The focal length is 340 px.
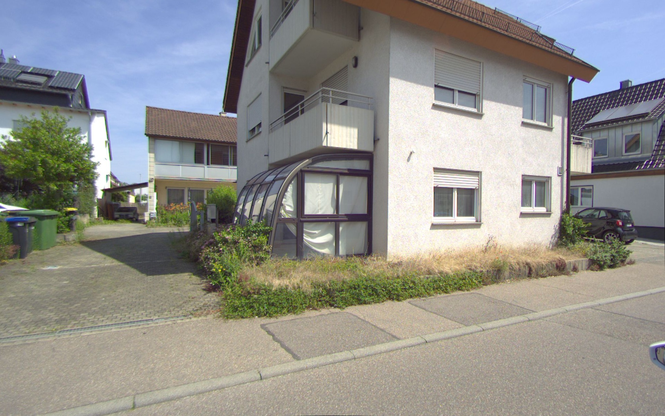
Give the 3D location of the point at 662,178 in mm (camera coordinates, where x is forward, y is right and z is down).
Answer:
(18233, 17495, -1651)

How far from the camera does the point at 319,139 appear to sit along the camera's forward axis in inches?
278

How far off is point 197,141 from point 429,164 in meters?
21.6

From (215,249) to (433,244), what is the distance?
4.89 meters

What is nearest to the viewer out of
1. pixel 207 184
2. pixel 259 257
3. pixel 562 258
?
pixel 259 257

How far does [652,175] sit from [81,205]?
3076 centimetres

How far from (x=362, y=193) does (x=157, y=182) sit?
821 inches

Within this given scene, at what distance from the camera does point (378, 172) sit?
7566mm

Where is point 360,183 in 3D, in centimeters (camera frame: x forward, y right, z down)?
(790, 59, -60)

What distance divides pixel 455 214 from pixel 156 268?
6969 mm

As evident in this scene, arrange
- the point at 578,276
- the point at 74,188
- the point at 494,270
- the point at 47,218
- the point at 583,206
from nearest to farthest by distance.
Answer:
1. the point at 494,270
2. the point at 578,276
3. the point at 47,218
4. the point at 74,188
5. the point at 583,206

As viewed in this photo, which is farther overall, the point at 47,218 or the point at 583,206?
the point at 583,206

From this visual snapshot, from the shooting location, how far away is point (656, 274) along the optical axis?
8.37 m

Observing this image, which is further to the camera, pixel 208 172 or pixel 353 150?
pixel 208 172

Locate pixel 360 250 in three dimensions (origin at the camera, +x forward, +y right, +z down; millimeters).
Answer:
(7810, 583, 877)

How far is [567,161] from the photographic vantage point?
1158 centimetres

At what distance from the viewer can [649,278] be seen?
788 centimetres

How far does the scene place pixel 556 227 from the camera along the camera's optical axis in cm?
1055

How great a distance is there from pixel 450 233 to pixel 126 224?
1676 cm

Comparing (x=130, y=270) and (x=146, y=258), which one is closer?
(x=130, y=270)

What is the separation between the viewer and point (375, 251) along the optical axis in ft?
24.7

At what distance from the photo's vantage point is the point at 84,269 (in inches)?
267

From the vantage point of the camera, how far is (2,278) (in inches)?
232
